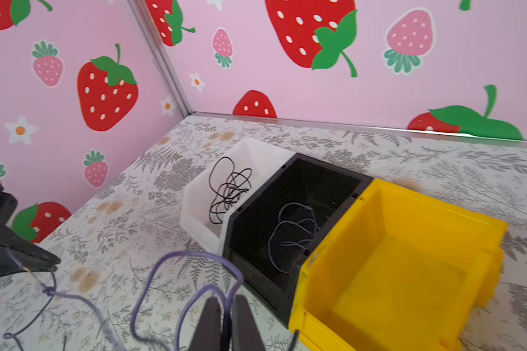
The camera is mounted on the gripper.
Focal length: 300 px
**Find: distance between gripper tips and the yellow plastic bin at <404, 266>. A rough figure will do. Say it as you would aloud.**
Thirty-three centimetres

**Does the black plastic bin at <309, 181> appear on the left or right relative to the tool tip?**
Right

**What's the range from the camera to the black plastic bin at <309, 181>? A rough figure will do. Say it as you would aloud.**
Forty-five centimetres

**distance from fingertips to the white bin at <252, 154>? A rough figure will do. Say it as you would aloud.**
Forty-four centimetres

